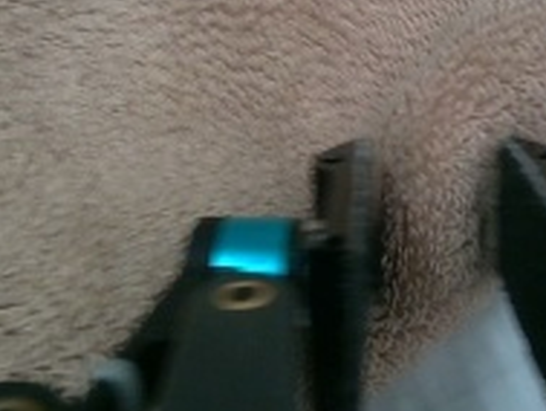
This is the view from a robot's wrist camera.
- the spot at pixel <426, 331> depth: 9.0 cm
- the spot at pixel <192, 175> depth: 11.8 cm
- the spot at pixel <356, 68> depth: 11.8 cm
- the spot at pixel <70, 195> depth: 12.3 cm
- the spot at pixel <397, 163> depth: 10.1 cm
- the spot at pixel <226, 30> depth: 12.8 cm
